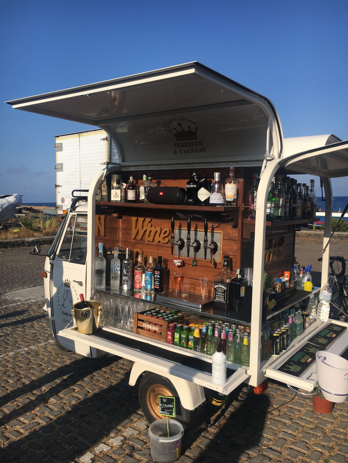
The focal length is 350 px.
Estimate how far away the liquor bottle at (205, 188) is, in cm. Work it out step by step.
Opposite edges: (205, 174), (203, 205)
Actual span ≈ 31.1 cm
Span in the image = √((205 - 203)² + (205 - 174)²) = 31 px
Depth = focal length × actual span / span in the image = 350 × 31.1 / 31 = 351.1 cm
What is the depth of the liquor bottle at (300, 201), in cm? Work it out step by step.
Opposite edges: (300, 183), (299, 219)
Actual span ≈ 39.6 cm
Span in the image = √((300 - 299)² + (219 - 183)²) = 36 px
Depth = focal length × actual span / span in the image = 350 × 39.6 / 36 = 385.0 cm
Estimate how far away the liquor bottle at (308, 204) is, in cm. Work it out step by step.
Opposite edges: (307, 185), (308, 218)
Actual span ≈ 38.1 cm
Span in the image = √((308 - 307)² + (218 - 185)²) = 33 px
Depth = focal length × actual span / span in the image = 350 × 38.1 / 33 = 404.1 cm
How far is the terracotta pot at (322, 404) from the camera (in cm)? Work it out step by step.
Opposite edges: (312, 404), (333, 404)
Actual span ≈ 19.4 cm
Span in the image = 333 - 312 = 21 px
Depth = focal length × actual span / span in the image = 350 × 19.4 / 21 = 323.3 cm
